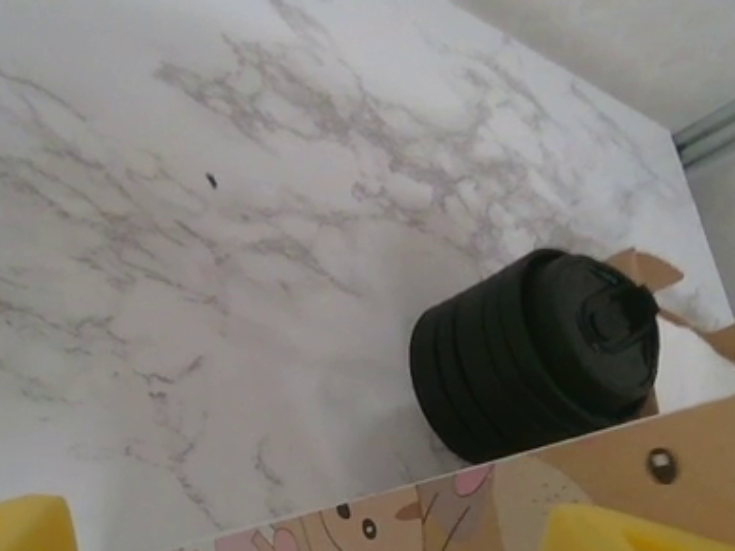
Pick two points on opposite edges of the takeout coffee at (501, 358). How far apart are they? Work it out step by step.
True size ≈ 11.8 cm
Edge pixels: (412, 385), (656, 314)
Size in pixels = √((656 − 412)² + (385 − 314)²) = 254 px
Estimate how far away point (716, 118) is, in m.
0.737
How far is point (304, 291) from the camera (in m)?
0.344
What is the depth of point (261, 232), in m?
0.341
